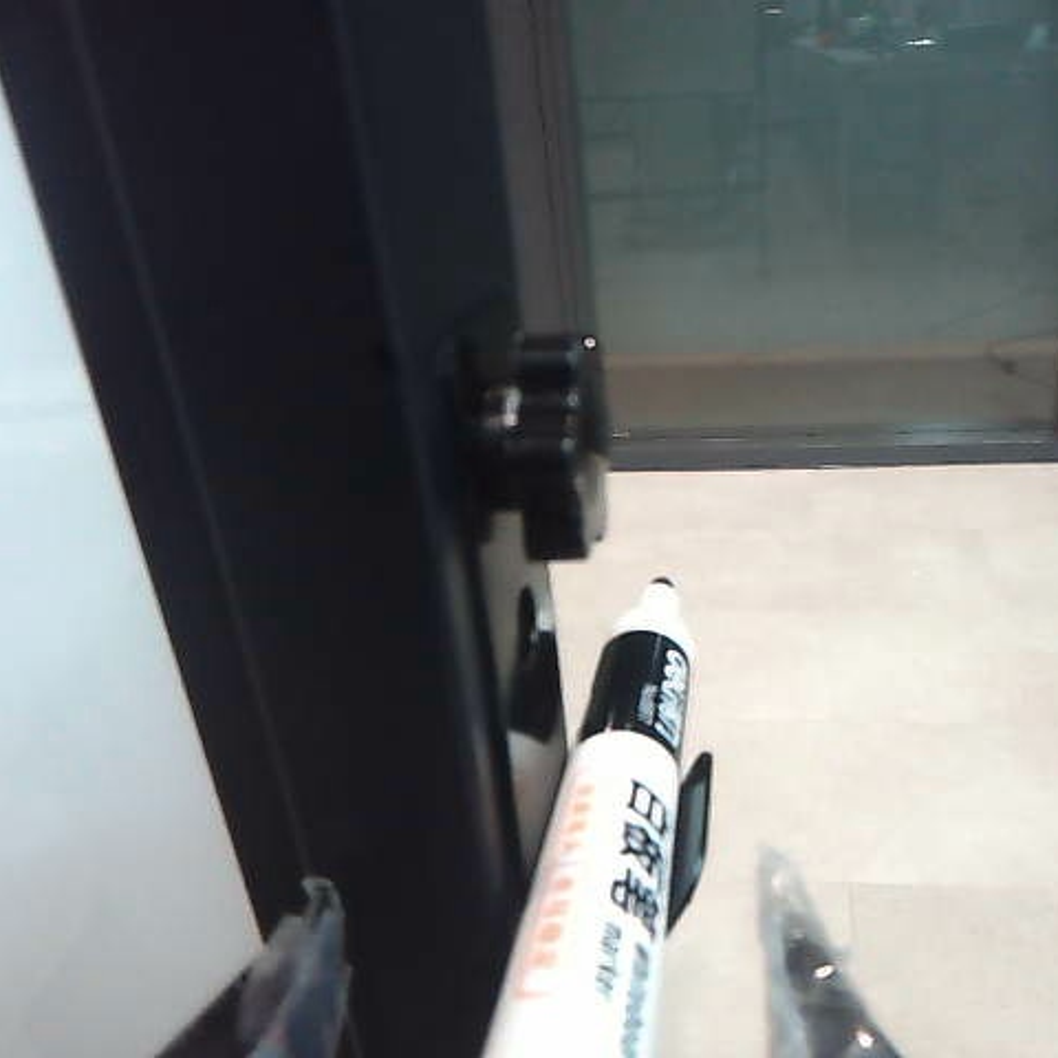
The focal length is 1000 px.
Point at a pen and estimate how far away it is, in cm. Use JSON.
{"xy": [609, 862], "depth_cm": 10.6}
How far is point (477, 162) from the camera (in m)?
0.093
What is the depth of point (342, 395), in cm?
7.8
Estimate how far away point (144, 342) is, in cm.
8.2
